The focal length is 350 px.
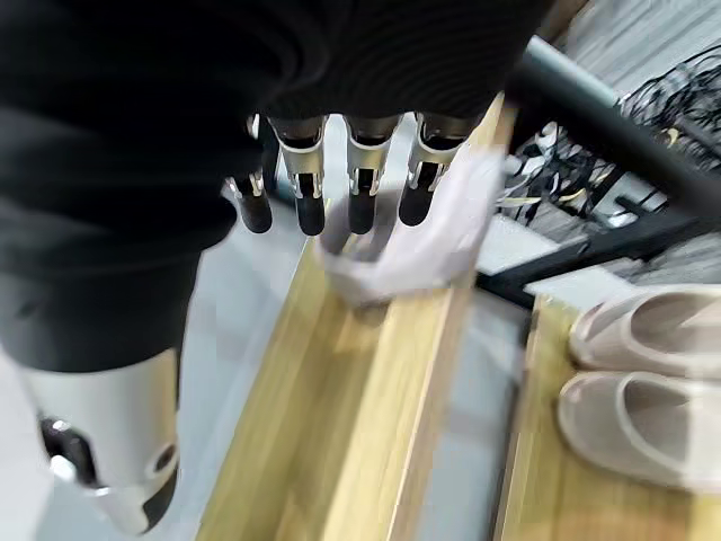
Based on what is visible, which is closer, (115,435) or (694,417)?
(115,435)

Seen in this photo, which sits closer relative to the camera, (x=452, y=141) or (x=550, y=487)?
(x=452, y=141)

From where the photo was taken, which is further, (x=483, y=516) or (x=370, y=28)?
(x=483, y=516)

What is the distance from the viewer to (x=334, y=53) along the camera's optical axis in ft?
0.208

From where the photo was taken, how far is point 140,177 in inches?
1.92

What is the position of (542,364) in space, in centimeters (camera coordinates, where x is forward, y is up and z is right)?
(56.0, -12.0, 31.1)

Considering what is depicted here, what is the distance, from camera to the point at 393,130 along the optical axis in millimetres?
128

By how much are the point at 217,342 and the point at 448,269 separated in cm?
40.0

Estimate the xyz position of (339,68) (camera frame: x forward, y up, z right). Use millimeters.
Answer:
(68, 42, -1)

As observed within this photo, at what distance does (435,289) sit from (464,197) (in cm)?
6.1

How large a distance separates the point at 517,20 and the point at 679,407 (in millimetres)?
563

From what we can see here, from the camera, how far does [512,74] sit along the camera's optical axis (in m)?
0.274

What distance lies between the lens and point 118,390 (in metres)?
0.061

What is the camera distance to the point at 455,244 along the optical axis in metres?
0.214

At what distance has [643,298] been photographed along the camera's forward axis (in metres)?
0.468

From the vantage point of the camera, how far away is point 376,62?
68 millimetres

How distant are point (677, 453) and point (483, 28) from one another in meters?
0.556
